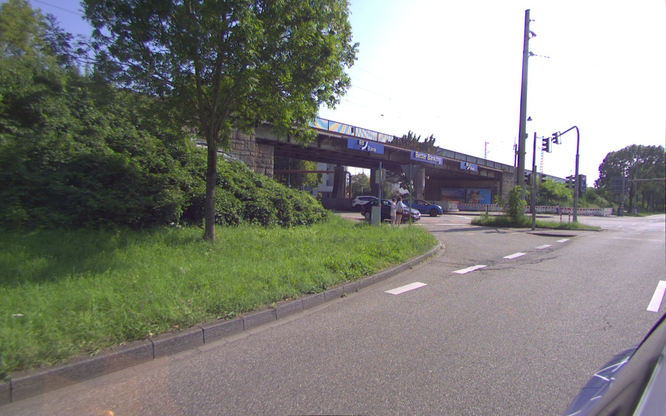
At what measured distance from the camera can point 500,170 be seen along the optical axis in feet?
176

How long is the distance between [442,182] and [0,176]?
177 feet

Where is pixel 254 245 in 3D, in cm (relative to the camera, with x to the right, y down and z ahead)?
(-180, 97, 837)

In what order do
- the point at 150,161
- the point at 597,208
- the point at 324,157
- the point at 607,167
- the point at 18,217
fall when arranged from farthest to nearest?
the point at 607,167, the point at 597,208, the point at 324,157, the point at 150,161, the point at 18,217

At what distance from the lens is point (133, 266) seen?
18.3ft

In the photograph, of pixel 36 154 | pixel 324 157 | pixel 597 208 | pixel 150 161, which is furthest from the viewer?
pixel 597 208

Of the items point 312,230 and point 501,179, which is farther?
point 501,179

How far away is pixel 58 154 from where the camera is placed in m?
9.06

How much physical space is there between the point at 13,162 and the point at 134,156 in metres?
3.32

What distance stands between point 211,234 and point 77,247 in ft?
8.29

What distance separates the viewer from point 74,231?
7.43 metres

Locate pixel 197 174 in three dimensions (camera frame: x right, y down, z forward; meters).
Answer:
(-5.24, -1.15, 13.82)

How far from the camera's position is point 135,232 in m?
8.24

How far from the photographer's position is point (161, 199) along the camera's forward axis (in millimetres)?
9292

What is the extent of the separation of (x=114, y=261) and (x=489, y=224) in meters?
20.5

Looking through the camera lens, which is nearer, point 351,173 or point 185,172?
point 185,172

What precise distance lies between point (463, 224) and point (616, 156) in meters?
65.6

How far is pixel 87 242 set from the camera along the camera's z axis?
681 centimetres

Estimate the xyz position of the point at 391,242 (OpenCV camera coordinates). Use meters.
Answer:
(1.75, 1.04, 9.66)

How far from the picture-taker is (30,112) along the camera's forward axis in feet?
33.0

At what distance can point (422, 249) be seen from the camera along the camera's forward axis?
9.46 meters

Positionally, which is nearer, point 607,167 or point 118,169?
point 118,169

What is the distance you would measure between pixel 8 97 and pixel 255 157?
1427 cm
